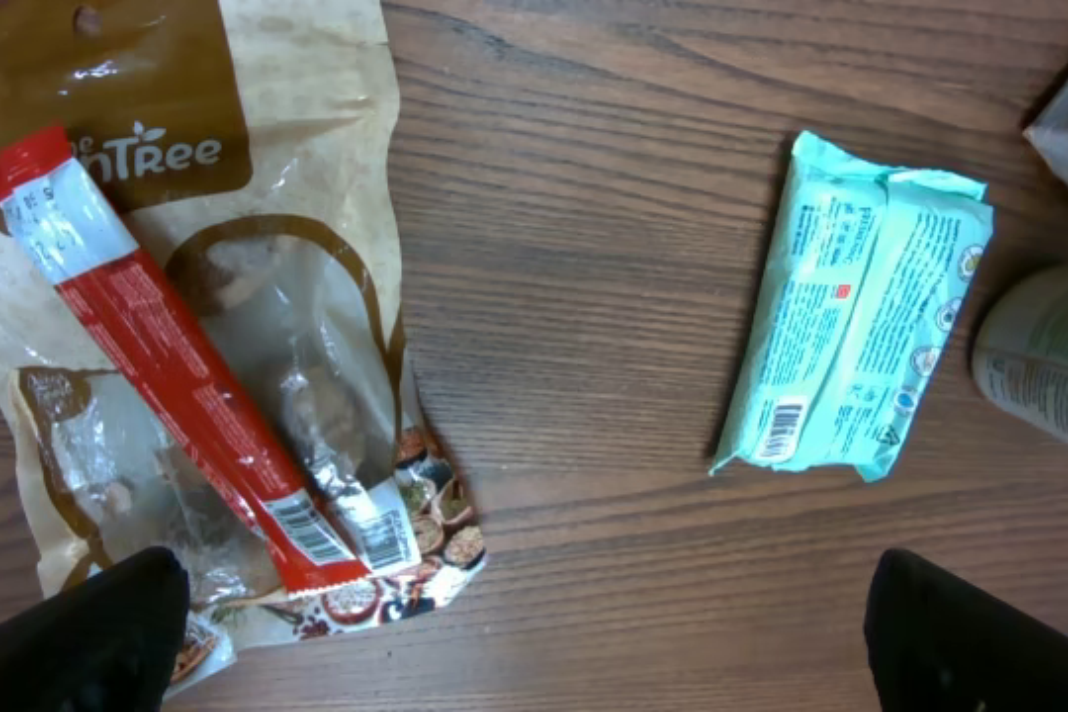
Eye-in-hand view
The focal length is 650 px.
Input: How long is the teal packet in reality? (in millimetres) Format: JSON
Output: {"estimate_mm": 116}
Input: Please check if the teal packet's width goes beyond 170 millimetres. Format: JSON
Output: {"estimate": false}
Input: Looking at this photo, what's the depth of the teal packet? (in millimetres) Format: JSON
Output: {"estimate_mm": 218}
